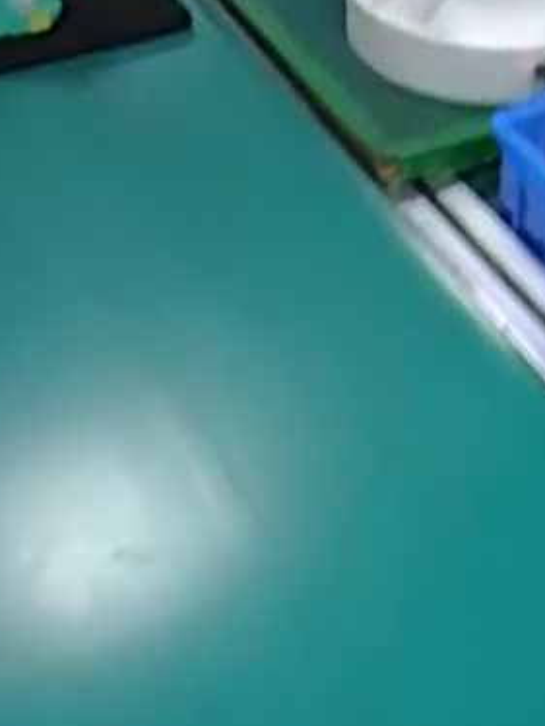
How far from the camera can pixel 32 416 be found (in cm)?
95.1

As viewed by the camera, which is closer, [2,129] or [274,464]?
[2,129]

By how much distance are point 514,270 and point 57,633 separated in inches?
26.28

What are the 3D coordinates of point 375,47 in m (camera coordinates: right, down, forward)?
(0.056, -0.166, 0.672)

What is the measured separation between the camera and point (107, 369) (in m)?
0.928

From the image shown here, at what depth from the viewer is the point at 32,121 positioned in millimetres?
734

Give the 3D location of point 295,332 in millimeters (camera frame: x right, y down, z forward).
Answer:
(18, -22, 938)

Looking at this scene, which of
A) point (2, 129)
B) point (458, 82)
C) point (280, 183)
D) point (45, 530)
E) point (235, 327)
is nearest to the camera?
point (458, 82)

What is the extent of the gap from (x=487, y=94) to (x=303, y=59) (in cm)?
14.8

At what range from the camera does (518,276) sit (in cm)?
56.1

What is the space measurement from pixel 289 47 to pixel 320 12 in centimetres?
2.8

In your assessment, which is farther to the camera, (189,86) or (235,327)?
(235,327)

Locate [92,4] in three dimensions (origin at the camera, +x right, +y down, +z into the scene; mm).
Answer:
(-106, -212, 778)

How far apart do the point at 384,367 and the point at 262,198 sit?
0.195 meters

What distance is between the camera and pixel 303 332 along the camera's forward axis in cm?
93.8

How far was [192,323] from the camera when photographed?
91.3 cm

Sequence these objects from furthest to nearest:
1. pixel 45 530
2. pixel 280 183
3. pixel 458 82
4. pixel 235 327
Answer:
pixel 45 530, pixel 235 327, pixel 280 183, pixel 458 82

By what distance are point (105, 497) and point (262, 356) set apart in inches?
7.56

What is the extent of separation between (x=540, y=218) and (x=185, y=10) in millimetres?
270

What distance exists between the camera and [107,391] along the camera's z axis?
0.945 m

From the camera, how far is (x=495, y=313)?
0.573 m

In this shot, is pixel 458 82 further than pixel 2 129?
No

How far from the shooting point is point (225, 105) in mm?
757
